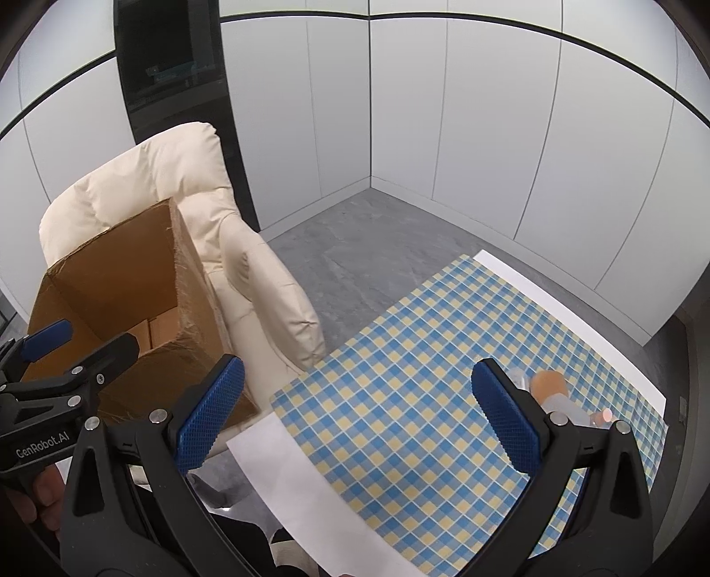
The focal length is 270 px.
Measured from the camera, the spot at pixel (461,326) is 0.38 metres away.
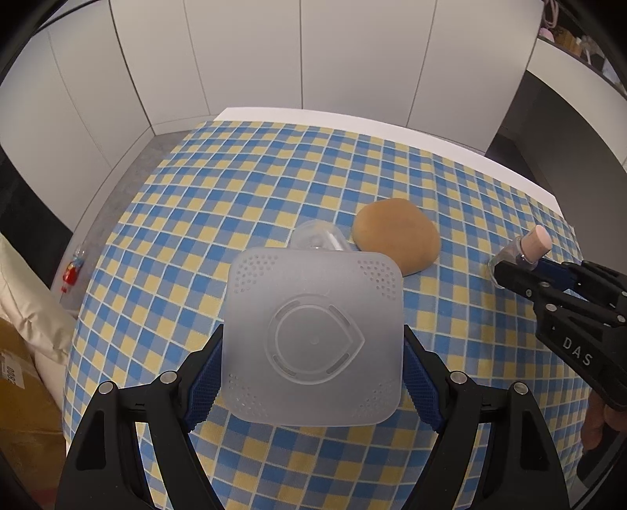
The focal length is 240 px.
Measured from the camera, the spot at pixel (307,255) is 0.10 metres away.
